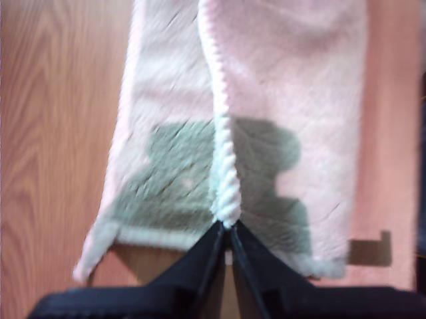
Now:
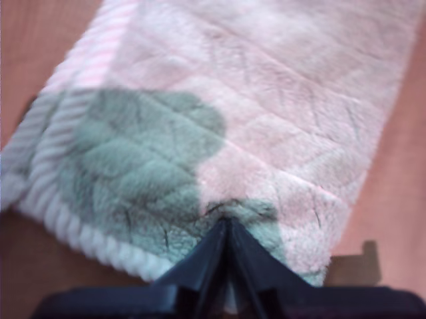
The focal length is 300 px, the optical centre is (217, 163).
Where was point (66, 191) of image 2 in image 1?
[114, 219]
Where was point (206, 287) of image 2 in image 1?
on the gripper
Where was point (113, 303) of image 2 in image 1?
on the gripper
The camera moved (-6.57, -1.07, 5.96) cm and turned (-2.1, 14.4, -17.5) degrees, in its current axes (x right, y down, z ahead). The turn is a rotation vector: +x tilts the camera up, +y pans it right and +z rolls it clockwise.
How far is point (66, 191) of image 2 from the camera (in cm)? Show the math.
Same point in image 1: (114, 219)
Lens distortion: small
Corrected for the turn = (114, 219) rotated by (2.1, -14.4, 17.5) degrees = (9, 164)
Parallax in x = 9 - 66 = -57 px
Pixels from centre = 9 - 217 = -208 px
Depth = (focal length × move right - pixels from centre × move ahead) / parallax = (300 × (-6.57) - (-208) × 5.96) / (-57) = (-1971 - (-1239.68)) / (-57) = -731.32 / (-57) = 12.8 cm
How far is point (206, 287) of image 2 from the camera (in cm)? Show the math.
Same point in image 1: it moves with the camera, so can't triangulate
Depth ≈ 8.1 cm
